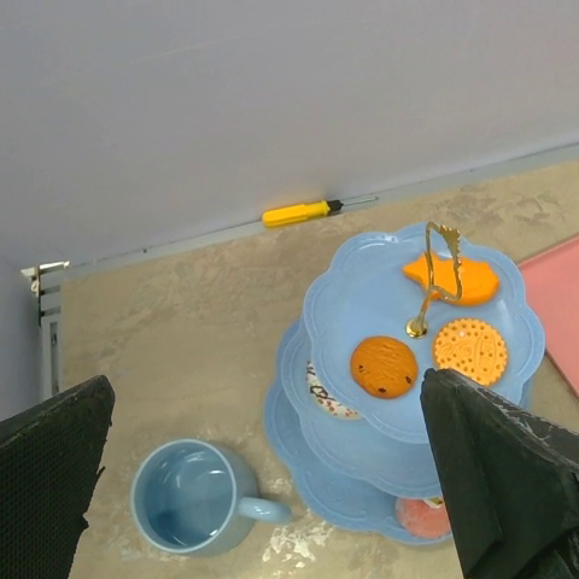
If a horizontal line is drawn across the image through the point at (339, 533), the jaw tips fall above it.
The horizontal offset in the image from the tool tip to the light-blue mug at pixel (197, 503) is 9.2 cm to the left.
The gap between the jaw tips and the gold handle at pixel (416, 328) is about 21.5 cm.
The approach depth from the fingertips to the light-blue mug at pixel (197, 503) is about 10.3 cm.
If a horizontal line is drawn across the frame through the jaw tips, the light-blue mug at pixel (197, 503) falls below it.
